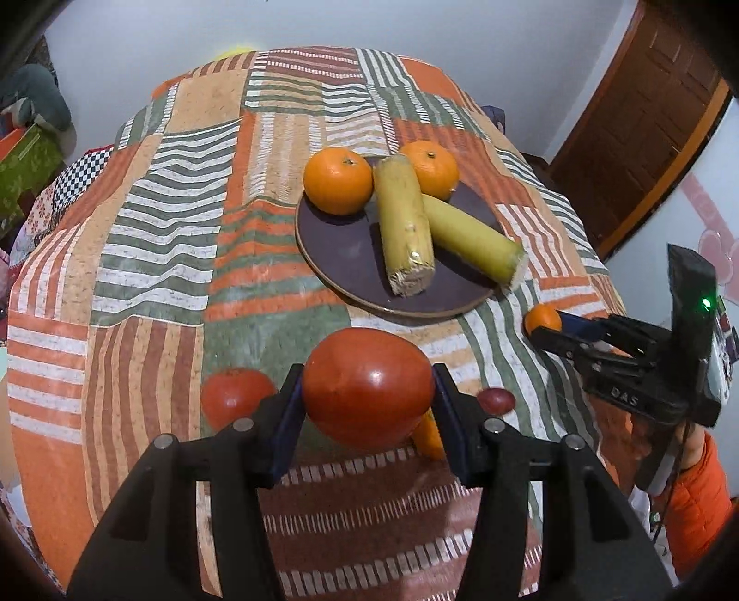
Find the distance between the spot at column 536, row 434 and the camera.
Somewhere near 0.166 meters.
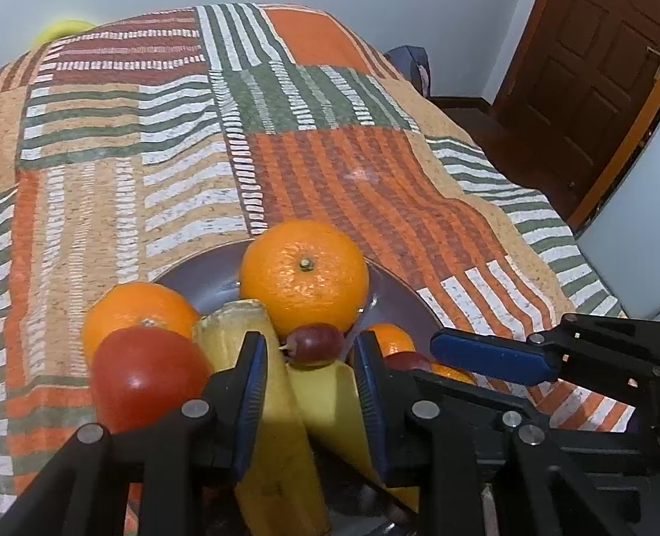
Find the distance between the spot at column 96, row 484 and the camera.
Somewhere near 0.049 meters.
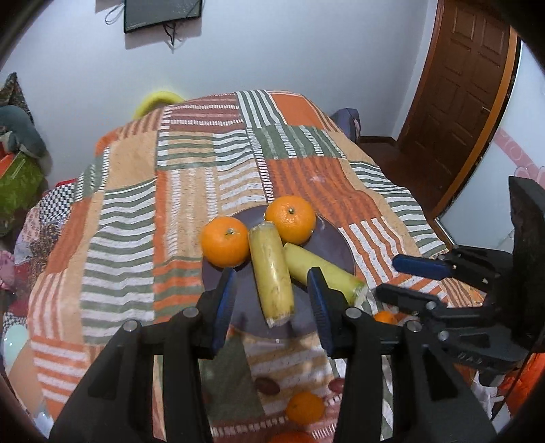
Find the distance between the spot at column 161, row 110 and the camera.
Somewhere near 0.416 meters.
